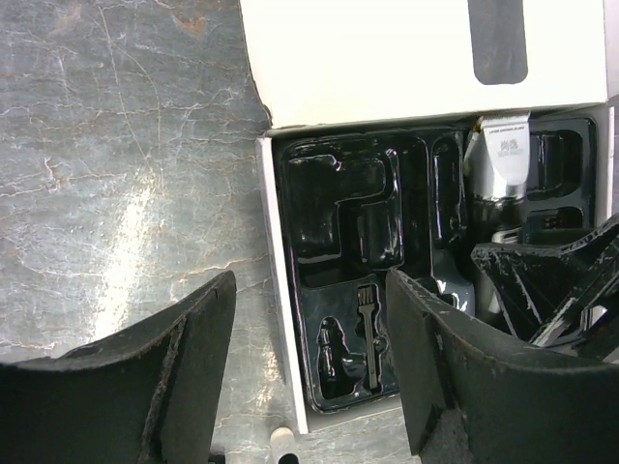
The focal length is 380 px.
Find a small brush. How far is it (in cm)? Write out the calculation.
Pixel: (368, 333)
Edge pixels: (366, 286), (370, 389)
Apparent size = √((370 − 366)² + (389 − 286)²) = 103 px
Physical size ≈ 7.8 cm
Distance = focal length × physical size ÷ apparent size = 380 × 7.8 ÷ 103 = 28.8 cm
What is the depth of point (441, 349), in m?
0.09
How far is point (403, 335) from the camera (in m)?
0.12
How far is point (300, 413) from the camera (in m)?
0.26
